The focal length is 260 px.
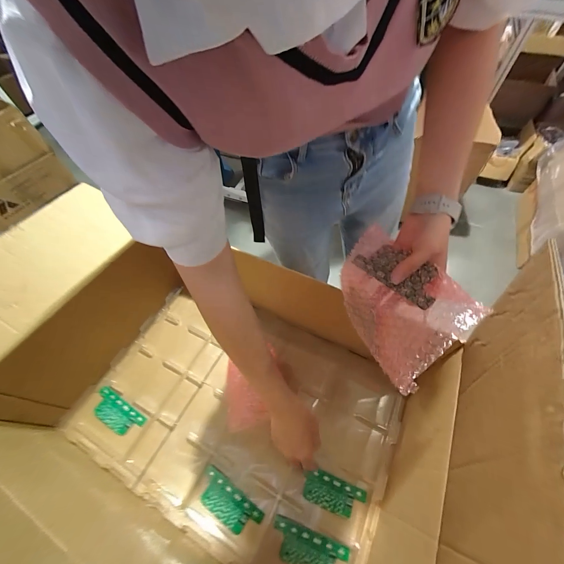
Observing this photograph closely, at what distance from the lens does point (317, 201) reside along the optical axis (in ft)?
1.583

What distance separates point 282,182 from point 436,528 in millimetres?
508

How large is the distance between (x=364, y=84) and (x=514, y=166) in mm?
1900

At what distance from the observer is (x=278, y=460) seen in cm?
52.1

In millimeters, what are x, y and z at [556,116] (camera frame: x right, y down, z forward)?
(1632, -981, 1533)

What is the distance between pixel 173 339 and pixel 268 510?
0.435m

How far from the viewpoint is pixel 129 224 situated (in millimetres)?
266

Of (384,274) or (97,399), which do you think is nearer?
(384,274)

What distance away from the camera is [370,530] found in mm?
465

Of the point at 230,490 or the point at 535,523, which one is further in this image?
the point at 230,490

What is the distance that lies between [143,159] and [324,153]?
26.3 cm

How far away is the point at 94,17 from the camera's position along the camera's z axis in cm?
14.0

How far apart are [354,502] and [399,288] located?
448 millimetres

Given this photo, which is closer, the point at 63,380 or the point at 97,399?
the point at 63,380

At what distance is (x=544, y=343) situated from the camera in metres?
0.209

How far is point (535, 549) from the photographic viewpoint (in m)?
0.156

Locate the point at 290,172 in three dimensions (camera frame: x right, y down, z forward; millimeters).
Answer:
(13, -167, 400)

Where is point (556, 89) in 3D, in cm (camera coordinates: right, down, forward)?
(167.7, -117.3, 157.9)

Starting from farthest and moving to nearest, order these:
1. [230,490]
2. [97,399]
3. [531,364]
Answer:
[97,399] → [230,490] → [531,364]

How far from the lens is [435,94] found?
1.081 ft

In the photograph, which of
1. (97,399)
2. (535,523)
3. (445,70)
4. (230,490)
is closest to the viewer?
(535,523)

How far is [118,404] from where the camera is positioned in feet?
1.957
